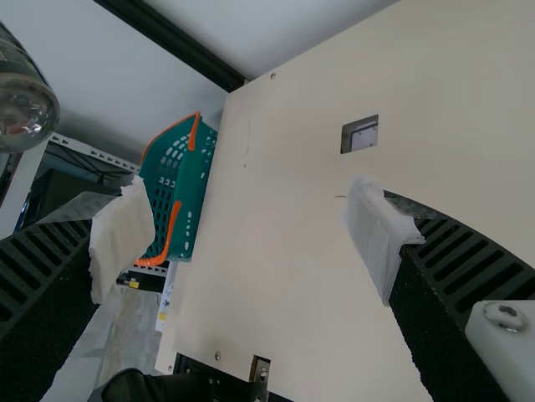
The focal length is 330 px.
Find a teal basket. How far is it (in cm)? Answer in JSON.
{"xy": [194, 146], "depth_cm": 75.4}
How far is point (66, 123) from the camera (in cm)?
121.8
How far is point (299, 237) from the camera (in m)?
0.510
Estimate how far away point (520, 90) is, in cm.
35.0
